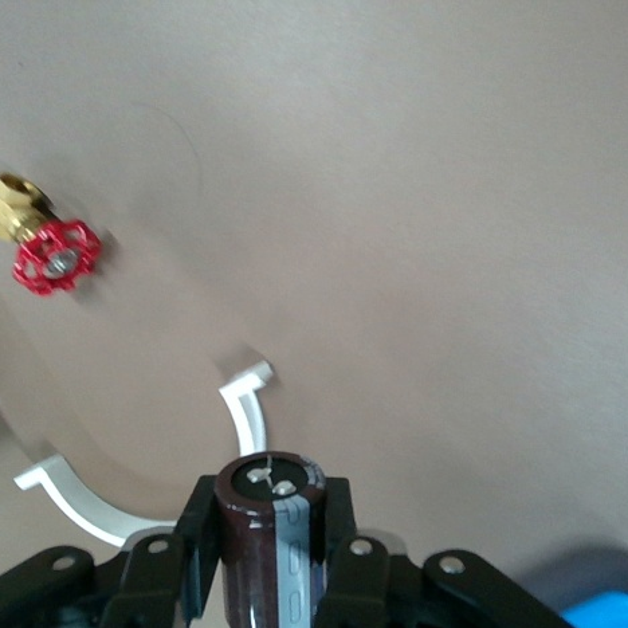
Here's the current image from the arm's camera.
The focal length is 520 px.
- How wide is the red handwheel located at (63, 251) from the gripper's point of view?
- About 4.8 centimeters
- Along the viewing direction, how far away is the brown electrolytic capacitor located at (269, 490)?
- About 13.9 centimeters
- How far away from the viewer does the red handwheel located at (63, 251) sit?
- About 29.1 centimeters
- What distance is there between the brown electrolytic capacitor located at (269, 490) and the red handwheel located at (63, 251)?
- About 21.5 centimeters
